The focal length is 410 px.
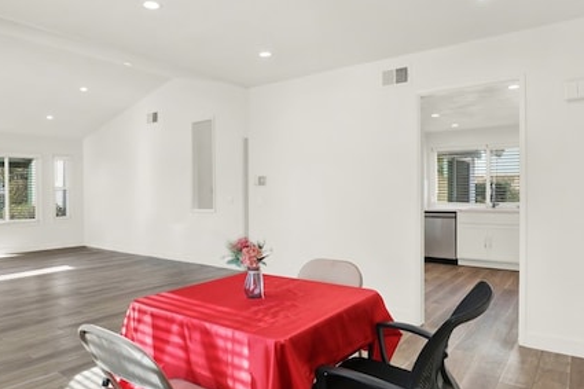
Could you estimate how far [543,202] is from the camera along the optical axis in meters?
3.66

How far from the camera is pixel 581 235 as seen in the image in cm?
352

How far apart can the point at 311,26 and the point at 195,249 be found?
4874 mm

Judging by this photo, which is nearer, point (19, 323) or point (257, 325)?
point (257, 325)

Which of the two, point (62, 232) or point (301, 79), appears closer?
point (301, 79)

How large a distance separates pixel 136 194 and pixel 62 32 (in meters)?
5.22

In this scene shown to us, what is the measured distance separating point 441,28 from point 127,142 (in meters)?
6.87

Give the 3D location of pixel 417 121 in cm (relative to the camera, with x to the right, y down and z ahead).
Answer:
(126, -74, 427)

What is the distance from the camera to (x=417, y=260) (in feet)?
14.1

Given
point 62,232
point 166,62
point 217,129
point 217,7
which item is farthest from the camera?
point 62,232

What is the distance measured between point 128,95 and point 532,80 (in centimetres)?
676

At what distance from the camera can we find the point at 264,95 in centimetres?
548

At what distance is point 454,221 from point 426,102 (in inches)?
99.5

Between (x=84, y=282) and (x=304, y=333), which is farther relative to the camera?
(x=84, y=282)

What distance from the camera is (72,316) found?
14.1 feet

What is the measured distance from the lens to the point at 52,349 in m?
3.43

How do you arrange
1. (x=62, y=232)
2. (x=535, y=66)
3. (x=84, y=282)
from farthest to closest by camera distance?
(x=62, y=232), (x=84, y=282), (x=535, y=66)

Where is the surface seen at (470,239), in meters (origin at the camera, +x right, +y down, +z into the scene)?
(2.96, 0.75, 7.08)

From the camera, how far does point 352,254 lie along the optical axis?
186 inches

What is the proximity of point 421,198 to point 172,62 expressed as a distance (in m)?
3.03

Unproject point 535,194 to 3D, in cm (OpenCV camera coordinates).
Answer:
(208, 0, 369)

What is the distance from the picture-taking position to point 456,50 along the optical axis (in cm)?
406

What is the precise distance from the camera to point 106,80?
22.8 ft
